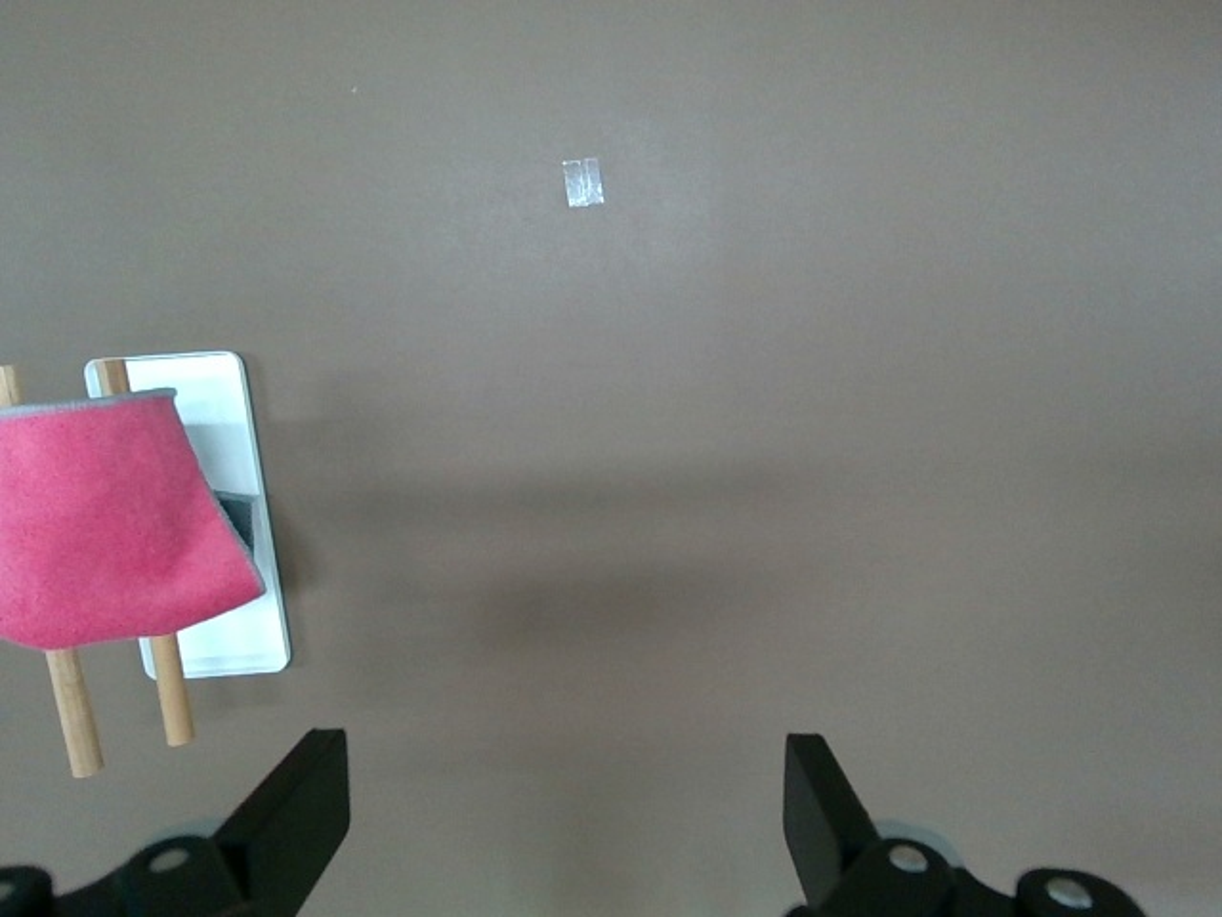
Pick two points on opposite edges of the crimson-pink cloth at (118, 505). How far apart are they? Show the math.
Physical span ≈ 14.1 cm
Edge pixels: (106, 398), (134, 637)
Span in pixels = sqrt((134 - 106)^2 + (637 - 398)^2) = 241 px
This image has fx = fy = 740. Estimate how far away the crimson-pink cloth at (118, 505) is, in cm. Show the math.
Distance from the camera = focal length * physical span / span in pixels = 740 * 14.1 / 241 = 43.3 cm
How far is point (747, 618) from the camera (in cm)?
57.5
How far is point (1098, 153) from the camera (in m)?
0.516
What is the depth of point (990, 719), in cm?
60.0
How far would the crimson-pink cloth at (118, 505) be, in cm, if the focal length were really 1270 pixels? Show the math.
Distance from the camera = focal length * physical span / span in pixels = 1270 * 14.1 / 241 = 74.3 cm
